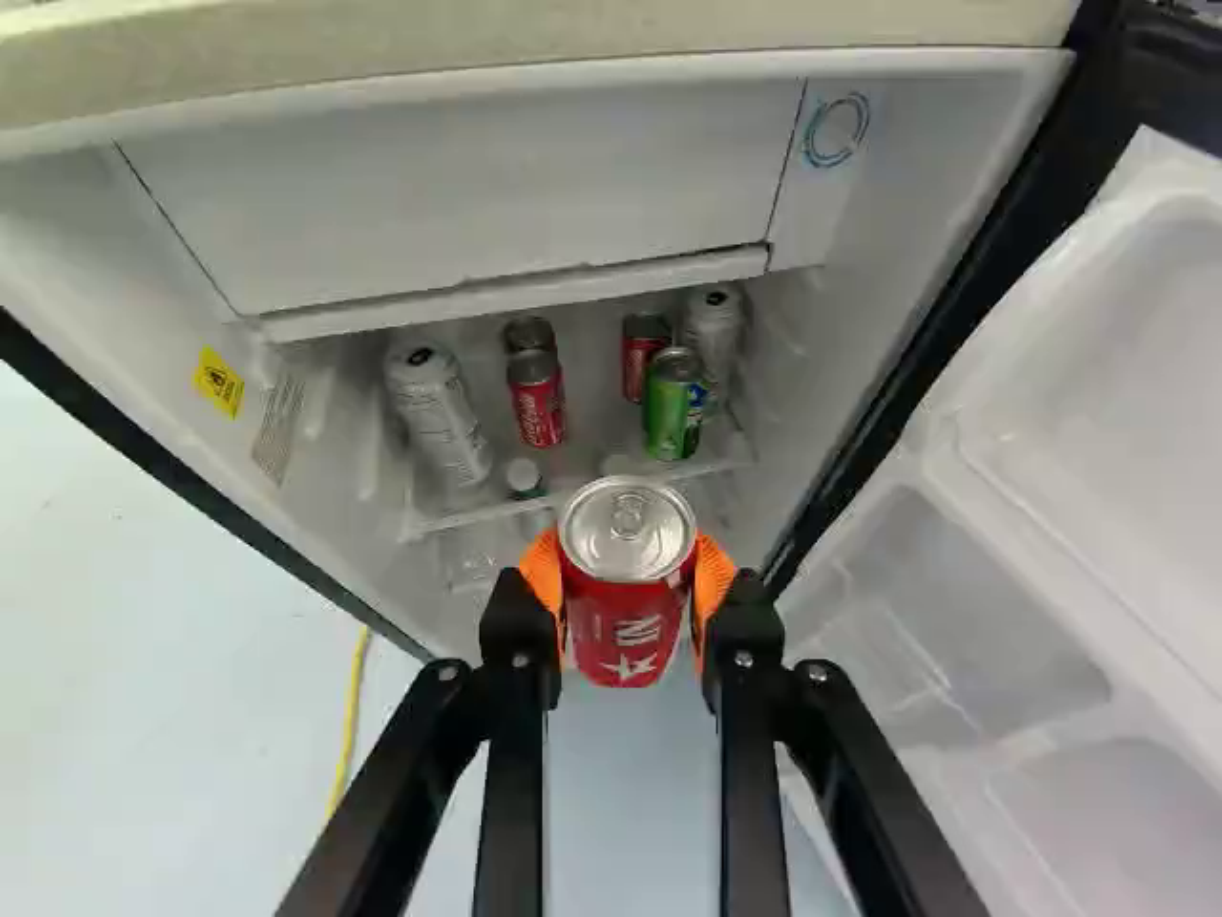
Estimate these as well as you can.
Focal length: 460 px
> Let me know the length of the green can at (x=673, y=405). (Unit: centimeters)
12.5
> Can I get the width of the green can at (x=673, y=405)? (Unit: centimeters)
6.4
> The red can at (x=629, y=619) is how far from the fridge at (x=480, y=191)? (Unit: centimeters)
22.6
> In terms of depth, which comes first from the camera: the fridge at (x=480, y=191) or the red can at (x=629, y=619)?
red can
